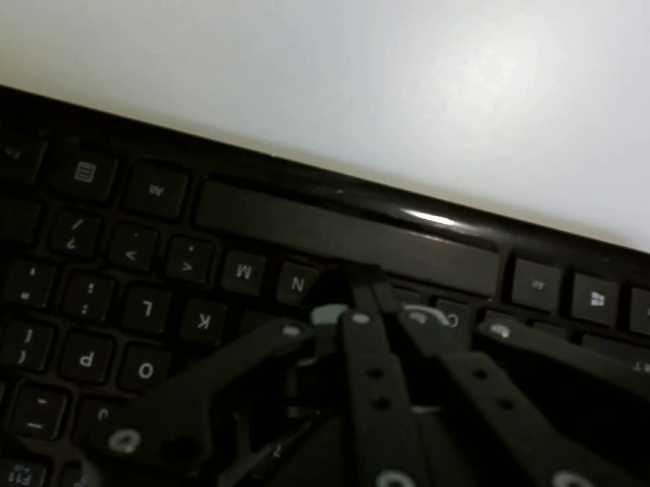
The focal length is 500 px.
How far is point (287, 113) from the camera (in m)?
0.192
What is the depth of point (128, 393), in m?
0.159
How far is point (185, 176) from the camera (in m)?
0.170
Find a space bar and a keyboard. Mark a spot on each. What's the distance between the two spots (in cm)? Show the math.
Space bar: at (254, 215), depth ≈ 17.0 cm
Keyboard: at (71, 242), depth ≈ 16.1 cm
Difference in the image plane ≈ 6.0 cm
Depth difference = 17.0 - 16.1 = 0.9 cm
Total distance = √(difference in the image plane² + depth difference²) = √(6.0² + 0.9²) = 6.1 cm
